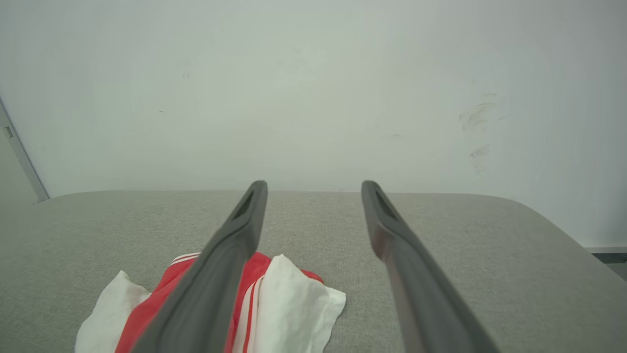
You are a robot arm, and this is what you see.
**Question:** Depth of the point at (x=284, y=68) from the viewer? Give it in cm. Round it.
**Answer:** ~59 cm

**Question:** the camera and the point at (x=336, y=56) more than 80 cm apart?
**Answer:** nope

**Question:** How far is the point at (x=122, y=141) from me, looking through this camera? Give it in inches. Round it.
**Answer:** ~29 in

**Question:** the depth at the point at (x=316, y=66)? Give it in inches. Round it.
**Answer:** ~23 in

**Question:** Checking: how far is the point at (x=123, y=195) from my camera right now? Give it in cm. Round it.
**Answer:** ~54 cm

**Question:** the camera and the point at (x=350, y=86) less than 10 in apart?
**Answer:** nope

